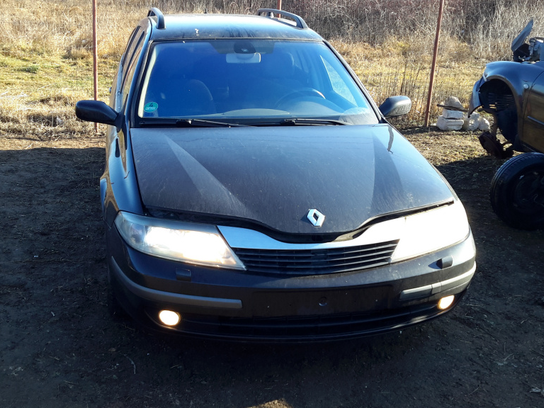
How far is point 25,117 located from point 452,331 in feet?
21.4

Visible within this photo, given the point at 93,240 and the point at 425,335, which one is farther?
the point at 93,240

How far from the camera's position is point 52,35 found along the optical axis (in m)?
13.9

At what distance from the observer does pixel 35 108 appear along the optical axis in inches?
321

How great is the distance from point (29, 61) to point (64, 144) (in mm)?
6467

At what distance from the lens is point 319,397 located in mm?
2746

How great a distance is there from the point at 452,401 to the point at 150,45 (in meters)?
2.95

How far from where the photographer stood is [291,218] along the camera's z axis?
8.55ft

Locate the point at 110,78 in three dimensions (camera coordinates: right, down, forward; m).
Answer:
(-3.20, -2.48, 11.11)

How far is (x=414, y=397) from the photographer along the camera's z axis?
2780 mm

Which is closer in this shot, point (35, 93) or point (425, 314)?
point (425, 314)

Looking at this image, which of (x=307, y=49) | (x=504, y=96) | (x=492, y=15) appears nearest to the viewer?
(x=307, y=49)

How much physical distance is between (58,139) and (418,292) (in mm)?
5851

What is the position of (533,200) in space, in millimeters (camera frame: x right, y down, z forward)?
(2148, -26, 4792)

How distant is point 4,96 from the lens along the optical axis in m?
8.36

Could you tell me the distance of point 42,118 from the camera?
775 centimetres

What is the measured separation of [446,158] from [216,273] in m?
5.15

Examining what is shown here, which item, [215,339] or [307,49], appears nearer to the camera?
[215,339]

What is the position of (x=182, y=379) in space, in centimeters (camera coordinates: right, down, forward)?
(-45, 87, 281)

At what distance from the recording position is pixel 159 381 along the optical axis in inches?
110

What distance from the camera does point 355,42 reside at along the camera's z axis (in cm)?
1492

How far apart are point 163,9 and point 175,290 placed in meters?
14.9

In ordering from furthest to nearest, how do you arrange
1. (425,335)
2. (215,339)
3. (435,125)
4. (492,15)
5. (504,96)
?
1. (492,15)
2. (435,125)
3. (504,96)
4. (425,335)
5. (215,339)
